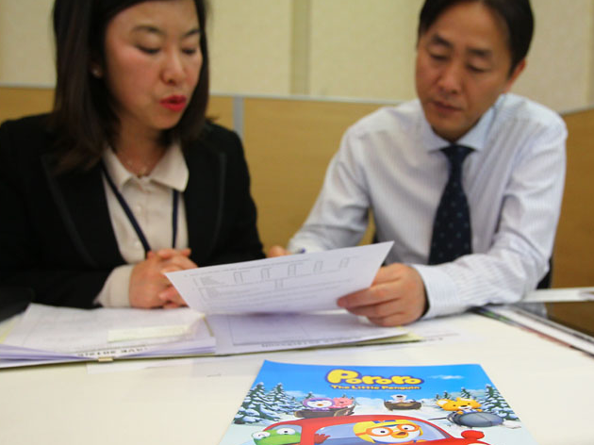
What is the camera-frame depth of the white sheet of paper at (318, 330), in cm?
71.2
